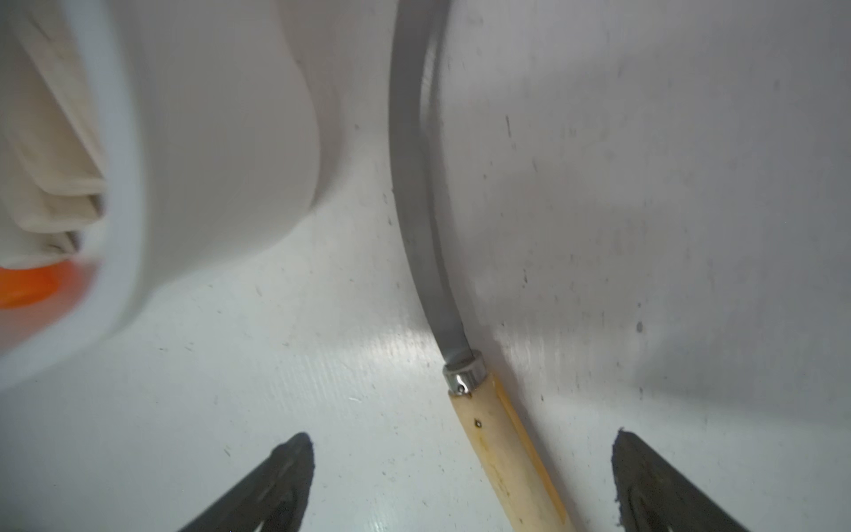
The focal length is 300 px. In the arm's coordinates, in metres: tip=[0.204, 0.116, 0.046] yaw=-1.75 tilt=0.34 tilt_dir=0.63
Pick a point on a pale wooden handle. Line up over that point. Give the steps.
Pale wooden handle: pixel (515, 471)
Spot straight below the gripper: (456, 413)
Gap right in the image: about 0.022 m
Gap up in the image: about -0.018 m
Image right, in the arm's axes = (cos(yaw), sin(yaw)) = (cos(-1.75), sin(-1.75)) = (-0.178, -0.984)
Image up, in the arm's axes = (-sin(yaw), cos(yaw)) = (0.984, -0.178)
Move = gap right * image right + gap up * image up = 0.022 * (-0.178, -0.984) + (-0.018) * (0.984, -0.178) = (-0.022, -0.018) m
Goal = tip + move = (0.204, 0.116) + (-0.022, -0.018) = (0.182, 0.098) m
Distance to move = sqrt((-0.022)^2 + (-0.018)^2) = 0.028 m
Lined up already (within 0.02 m)? 0.028 >= 0.02, so no
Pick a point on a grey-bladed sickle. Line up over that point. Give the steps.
Grey-bladed sickle: pixel (421, 240)
Spot straight below the gripper: (456, 413)
Gap right in the image: about -0.017 m
Gap up in the image: about 0.057 m
Image right, in the arm's axes = (cos(yaw), sin(yaw)) = (cos(-1.75), sin(-1.75)) = (-0.178, -0.984)
Image up, in the arm's axes = (-sin(yaw), cos(yaw)) = (0.984, -0.178)
Move = gap right * image right + gap up * image up = -0.017 * (-0.178, -0.984) + 0.057 * (0.984, -0.178) = (0.059, 0.007) m
Goal = tip + move = (0.204, 0.116) + (0.059, 0.007) = (0.263, 0.123) m
Distance to move = sqrt(0.059^2 + 0.007^2) = 0.059 m
Lined up already (within 0.02 m)? 0.059 >= 0.02, so no
